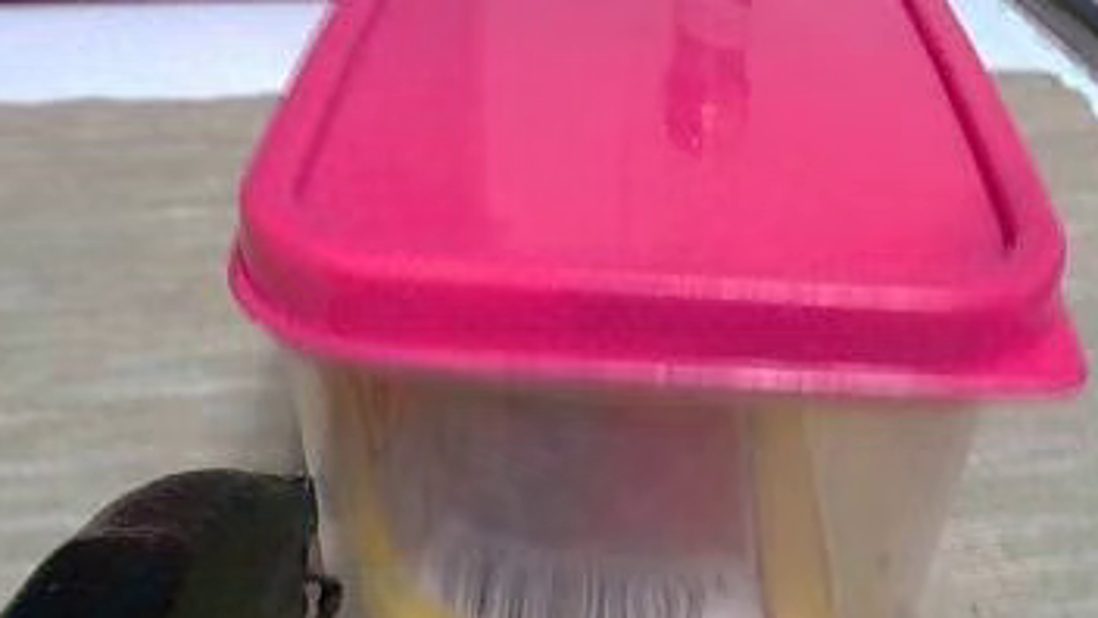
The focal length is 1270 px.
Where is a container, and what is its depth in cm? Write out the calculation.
Position in the image: (653, 338)
Edges: (270, 336), (1083, 368)
Apparent size = sqrt((1083 - 270)^2 + (368 - 336)^2) = 814 px
Physical size ≈ 5.7 cm
Depth = focal length * physical size / apparent size = 1270 * 5.7 / 814 = 8.9 cm
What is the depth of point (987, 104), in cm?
11.3
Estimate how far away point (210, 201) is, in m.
0.21
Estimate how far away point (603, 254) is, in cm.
8.7
